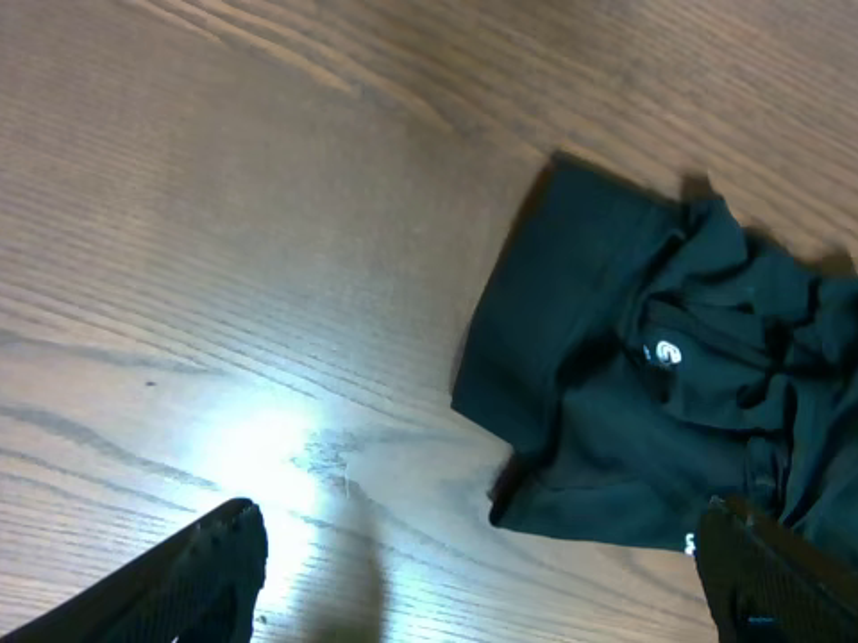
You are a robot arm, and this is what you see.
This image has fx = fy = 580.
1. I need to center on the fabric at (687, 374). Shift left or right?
right
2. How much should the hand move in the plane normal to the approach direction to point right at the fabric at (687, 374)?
Right by 0.129 meters; down by 0.119 meters
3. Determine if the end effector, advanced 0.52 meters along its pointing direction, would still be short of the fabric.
Nope
